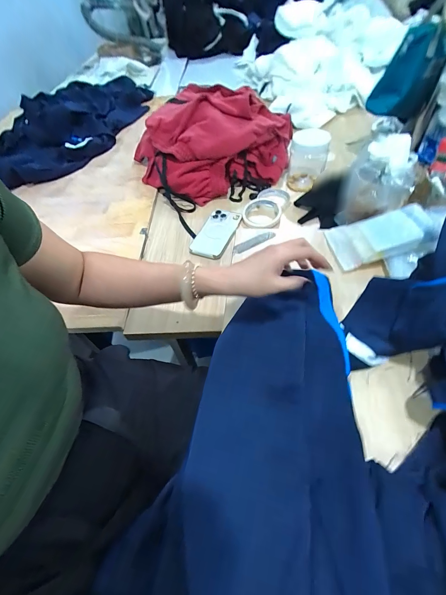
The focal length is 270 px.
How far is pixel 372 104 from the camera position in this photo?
2.346 ft

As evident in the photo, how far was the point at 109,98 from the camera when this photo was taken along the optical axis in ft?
3.312

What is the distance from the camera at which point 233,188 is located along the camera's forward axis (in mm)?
781

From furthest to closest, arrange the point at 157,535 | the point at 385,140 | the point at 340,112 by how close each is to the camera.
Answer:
the point at 340,112 → the point at 385,140 → the point at 157,535

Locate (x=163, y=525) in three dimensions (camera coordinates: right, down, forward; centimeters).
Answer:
(-6.8, 26.1, 31.2)

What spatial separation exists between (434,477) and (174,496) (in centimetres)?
28.4

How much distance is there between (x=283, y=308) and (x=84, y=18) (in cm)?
172.0

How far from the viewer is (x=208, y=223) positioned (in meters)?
0.694

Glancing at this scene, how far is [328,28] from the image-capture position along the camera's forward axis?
3.077ft

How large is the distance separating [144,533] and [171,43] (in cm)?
209.5

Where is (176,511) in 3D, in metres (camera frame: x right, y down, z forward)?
(-0.052, 0.240, 0.306)

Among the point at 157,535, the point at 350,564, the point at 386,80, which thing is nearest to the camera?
the point at 350,564

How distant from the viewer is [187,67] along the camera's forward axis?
1.424 meters

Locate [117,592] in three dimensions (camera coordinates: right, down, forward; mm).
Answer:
(-114, 319, 296)

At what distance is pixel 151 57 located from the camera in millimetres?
1410

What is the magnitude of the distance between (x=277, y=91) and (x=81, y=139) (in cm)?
76.8

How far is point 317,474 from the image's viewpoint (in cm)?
29.8

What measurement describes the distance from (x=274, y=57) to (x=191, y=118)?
0.587 m

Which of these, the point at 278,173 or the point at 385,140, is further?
the point at 278,173

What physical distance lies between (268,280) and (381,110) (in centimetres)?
69.5

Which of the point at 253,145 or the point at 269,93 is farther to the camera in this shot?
the point at 269,93

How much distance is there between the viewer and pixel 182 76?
1502 mm

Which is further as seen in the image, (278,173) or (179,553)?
(278,173)
